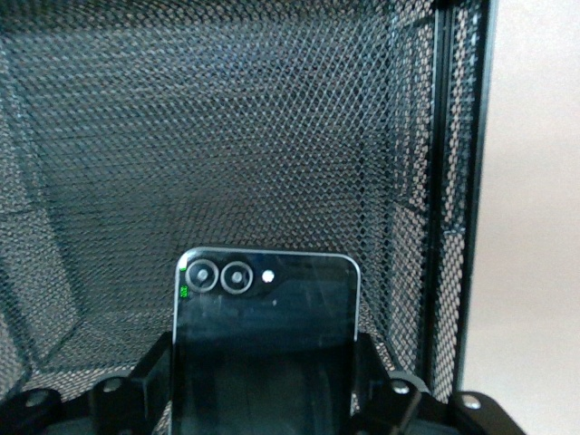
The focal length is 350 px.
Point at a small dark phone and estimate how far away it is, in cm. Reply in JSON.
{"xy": [265, 322], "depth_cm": 13.5}
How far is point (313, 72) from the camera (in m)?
0.249
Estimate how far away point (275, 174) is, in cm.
26.4
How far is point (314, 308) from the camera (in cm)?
13.4
